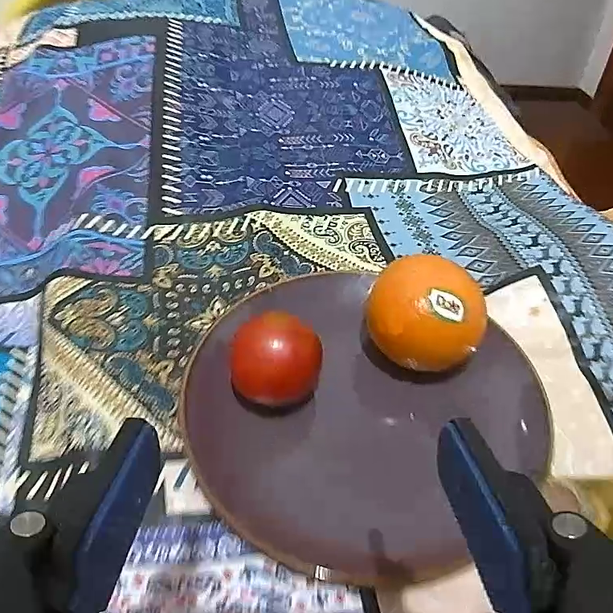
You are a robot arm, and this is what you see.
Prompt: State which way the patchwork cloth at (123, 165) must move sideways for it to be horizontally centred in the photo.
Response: right

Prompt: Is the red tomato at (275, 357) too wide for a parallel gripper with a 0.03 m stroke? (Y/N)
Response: Y

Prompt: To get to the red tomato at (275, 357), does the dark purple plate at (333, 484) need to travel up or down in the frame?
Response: up

